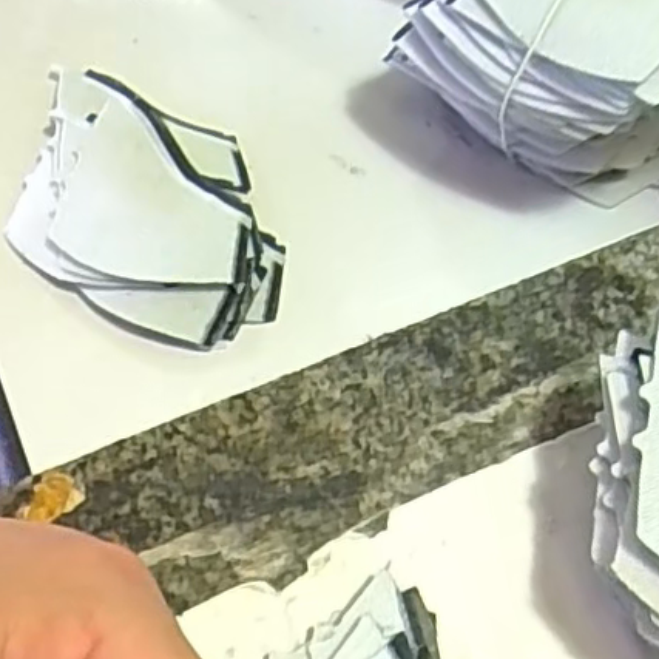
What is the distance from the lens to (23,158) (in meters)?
0.361

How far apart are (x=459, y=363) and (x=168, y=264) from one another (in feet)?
0.355

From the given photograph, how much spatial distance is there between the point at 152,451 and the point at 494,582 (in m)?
0.111

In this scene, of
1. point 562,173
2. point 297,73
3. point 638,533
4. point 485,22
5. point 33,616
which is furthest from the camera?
point 297,73

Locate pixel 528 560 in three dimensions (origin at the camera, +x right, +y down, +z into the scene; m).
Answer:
(0.058, 0.068, 0.255)

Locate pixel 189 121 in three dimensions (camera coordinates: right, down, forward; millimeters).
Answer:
(-58, -86, 366)

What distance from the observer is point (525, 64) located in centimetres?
29.2

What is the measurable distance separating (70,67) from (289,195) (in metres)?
0.114

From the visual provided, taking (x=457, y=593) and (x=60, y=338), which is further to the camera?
(x=60, y=338)

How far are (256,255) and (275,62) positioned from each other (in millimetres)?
105

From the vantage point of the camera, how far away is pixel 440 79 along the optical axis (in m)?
0.320

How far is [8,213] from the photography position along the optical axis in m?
0.348

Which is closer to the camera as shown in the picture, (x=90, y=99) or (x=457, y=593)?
(x=457, y=593)

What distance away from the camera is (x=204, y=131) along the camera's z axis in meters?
0.361

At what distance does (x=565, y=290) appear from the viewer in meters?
0.295

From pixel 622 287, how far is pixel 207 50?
20.9 cm

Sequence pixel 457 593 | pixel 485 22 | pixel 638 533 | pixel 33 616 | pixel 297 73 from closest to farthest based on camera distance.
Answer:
1. pixel 33 616
2. pixel 638 533
3. pixel 457 593
4. pixel 485 22
5. pixel 297 73

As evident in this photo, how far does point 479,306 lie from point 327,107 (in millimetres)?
128

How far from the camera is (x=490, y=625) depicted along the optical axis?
24.7 centimetres

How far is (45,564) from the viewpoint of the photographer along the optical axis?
173 mm

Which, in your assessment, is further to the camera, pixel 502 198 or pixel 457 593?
pixel 502 198

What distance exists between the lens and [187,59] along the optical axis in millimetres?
384

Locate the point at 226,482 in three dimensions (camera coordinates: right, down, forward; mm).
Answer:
(-31, 47, 270)
